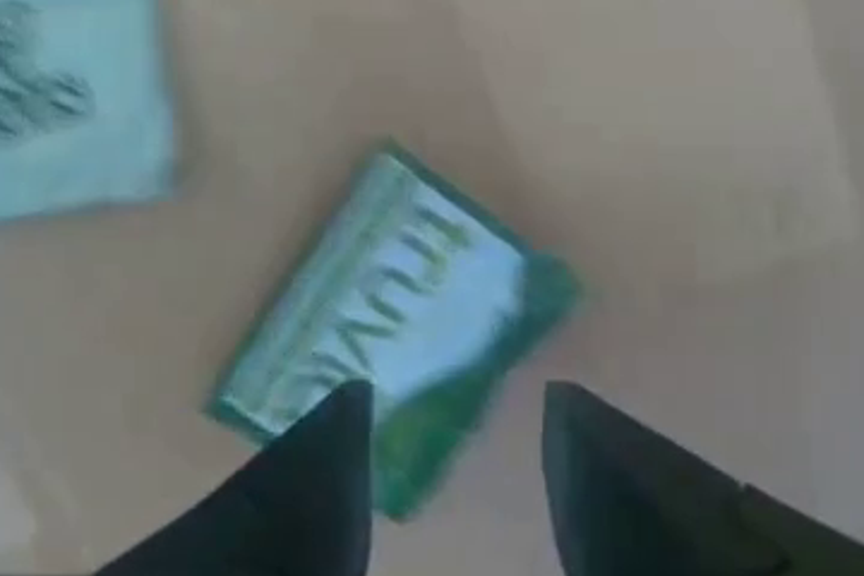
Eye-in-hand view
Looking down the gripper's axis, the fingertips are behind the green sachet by 14 millimeters.
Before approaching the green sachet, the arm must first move 6 millimeters left and 12 millimeters up.
